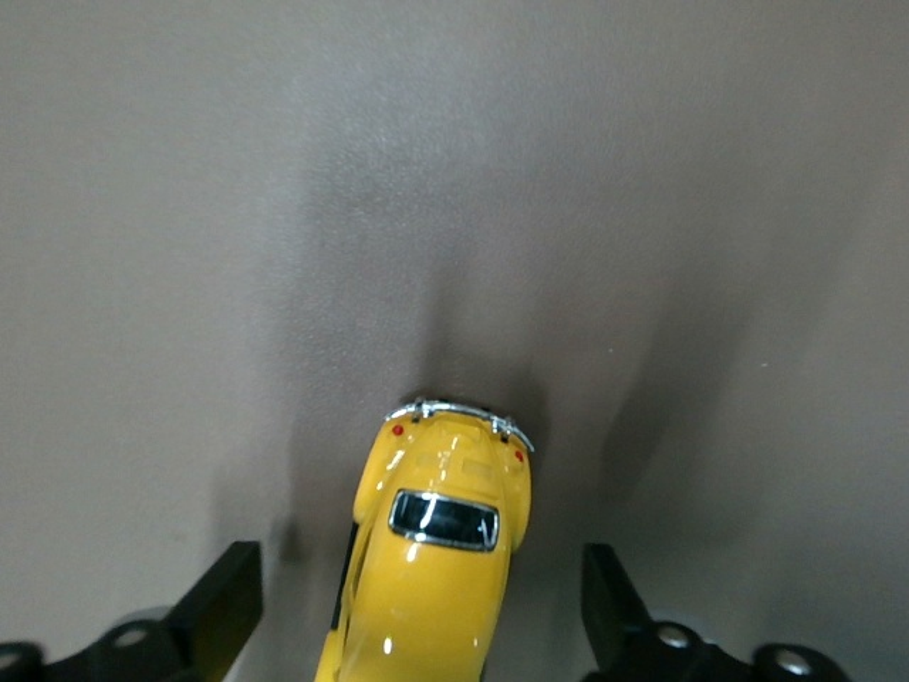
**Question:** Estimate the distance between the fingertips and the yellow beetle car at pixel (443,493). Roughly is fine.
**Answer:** 5 centimetres

